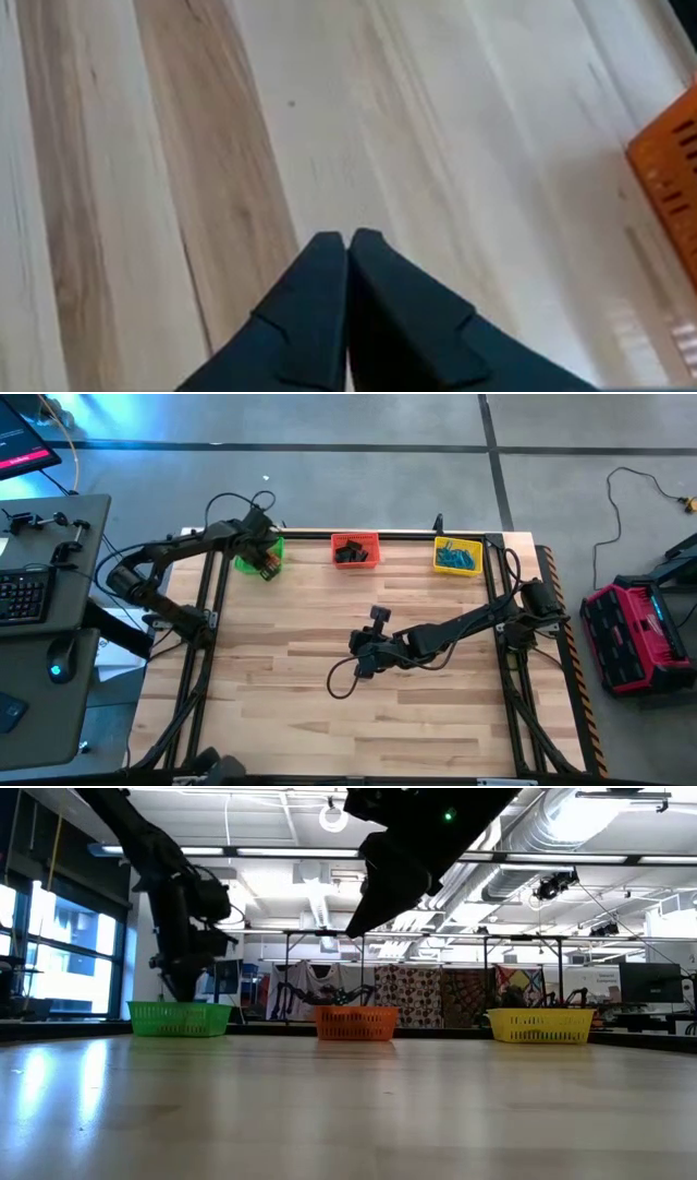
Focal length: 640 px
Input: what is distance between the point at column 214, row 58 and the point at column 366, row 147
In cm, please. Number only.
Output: 7.4
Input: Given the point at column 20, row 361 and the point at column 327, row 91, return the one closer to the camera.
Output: point at column 20, row 361
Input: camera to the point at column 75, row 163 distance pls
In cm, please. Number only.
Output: 21.3
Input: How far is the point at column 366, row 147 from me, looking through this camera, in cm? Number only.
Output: 27.6
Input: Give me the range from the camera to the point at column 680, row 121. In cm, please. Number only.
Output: 32.2
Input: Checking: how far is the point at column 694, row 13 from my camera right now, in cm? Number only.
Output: 43.0
